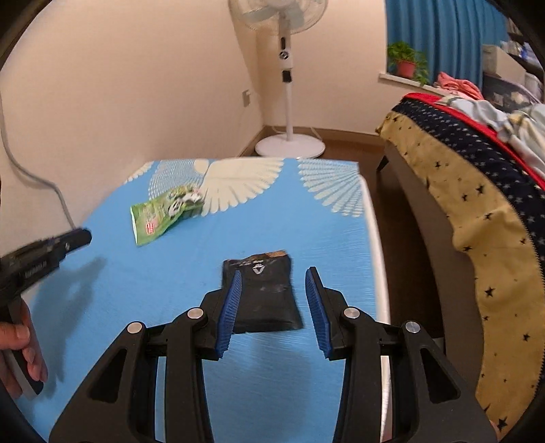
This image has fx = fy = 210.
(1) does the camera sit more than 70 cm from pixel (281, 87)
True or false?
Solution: True
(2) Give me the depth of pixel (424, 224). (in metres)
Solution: Roughly 0.465 m.
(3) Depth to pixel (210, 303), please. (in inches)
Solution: I'd say 3.4 in.
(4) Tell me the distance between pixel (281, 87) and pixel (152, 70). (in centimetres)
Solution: I get 96.5 cm.
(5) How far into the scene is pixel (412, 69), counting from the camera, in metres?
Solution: About 0.937 m from the camera.
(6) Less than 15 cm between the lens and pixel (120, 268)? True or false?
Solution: False
